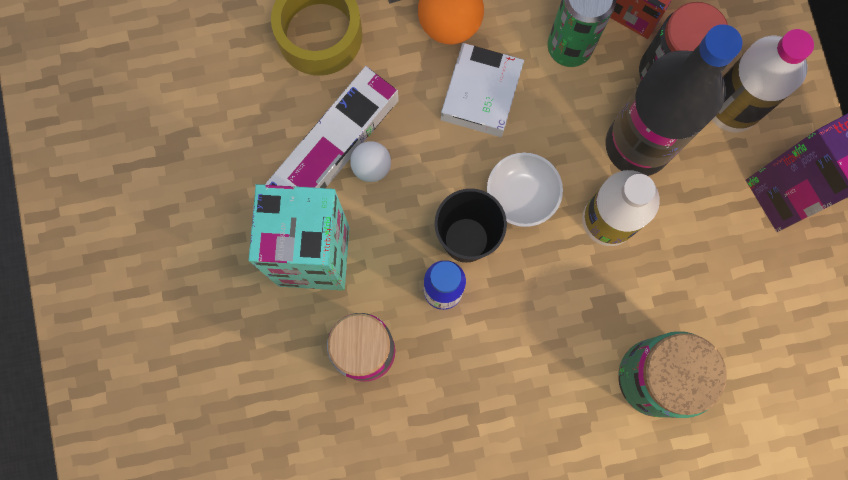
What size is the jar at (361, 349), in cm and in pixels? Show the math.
Actual size ≈ 6.4 cm
Edges: (361, 313), (361, 380)
Size in the image = 380 - 313 = 67 px
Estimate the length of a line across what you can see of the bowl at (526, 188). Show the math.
Actual size ≈ 8.1 cm
Edges: (505, 157), (547, 218)
Size in the image = √((547 - 505)² + (218 - 157)²) = 74 px
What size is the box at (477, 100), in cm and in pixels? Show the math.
Actual size ≈ 9.0 cm
Edges: (470, 128), (492, 51)
Size in the image = √((492 - 470)² + (128 - 51)²) = 80 px
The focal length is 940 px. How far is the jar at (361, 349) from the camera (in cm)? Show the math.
Distance = focal length × actual size / size in the image = 940 × 6.4 / 67 = 89.8 cm
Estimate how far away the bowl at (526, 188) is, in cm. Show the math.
Distance = focal length × actual size / size in the image = 940 × 8.1 / 74 = 102.9 cm
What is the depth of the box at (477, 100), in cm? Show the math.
Distance = focal length × actual size / size in the image = 940 × 9.0 / 80 = 105.8 cm
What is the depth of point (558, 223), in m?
1.046
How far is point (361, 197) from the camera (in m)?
1.051
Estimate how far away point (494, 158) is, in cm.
105.9
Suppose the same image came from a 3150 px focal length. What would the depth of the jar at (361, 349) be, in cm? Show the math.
Distance = focal length × actual size / size in the image = 3150 × 6.4 / 67 = 300.9 cm
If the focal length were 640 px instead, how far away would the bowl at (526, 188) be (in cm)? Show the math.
Distance = focal length × actual size / size in the image = 640 × 8.1 / 74 = 70.1 cm
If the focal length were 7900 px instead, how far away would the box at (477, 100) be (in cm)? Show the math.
Distance = focal length × actual size / size in the image = 7900 × 9.0 / 80 = 888.8 cm
